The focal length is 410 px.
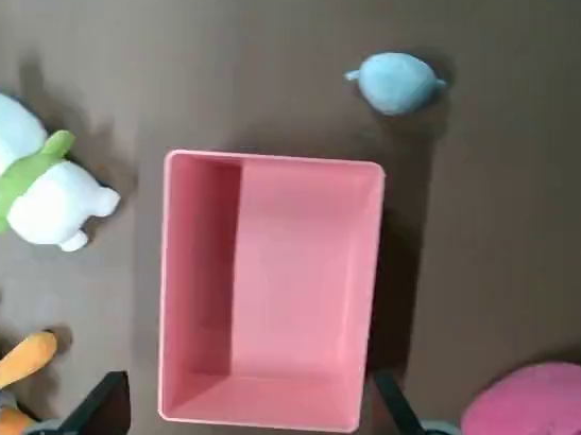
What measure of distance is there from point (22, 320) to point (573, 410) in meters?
0.715

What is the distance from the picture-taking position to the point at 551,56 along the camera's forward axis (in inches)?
21.43

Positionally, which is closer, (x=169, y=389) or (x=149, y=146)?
(x=169, y=389)

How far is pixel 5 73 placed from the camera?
53.6 cm

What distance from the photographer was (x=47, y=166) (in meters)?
0.474

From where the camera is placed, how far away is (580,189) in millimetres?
558

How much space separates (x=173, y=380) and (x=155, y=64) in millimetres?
407

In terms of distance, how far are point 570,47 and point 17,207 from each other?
0.712 metres

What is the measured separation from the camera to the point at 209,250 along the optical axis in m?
0.547

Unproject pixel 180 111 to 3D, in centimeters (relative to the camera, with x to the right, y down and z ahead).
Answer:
(-14.6, -13.9, 54.3)

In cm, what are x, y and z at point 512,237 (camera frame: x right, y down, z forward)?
(29.9, 2.7, 56.2)

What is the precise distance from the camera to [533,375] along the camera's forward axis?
53.8cm

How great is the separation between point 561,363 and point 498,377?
81mm

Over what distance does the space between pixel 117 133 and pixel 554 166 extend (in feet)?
1.912

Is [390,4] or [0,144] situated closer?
[0,144]

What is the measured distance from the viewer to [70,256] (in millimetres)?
558

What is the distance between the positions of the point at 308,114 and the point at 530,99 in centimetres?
28.9

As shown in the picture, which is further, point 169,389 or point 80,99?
point 80,99

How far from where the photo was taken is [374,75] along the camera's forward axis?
1.621ft

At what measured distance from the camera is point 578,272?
56.7cm

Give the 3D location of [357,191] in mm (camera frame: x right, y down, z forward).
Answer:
(88, -34, 551)
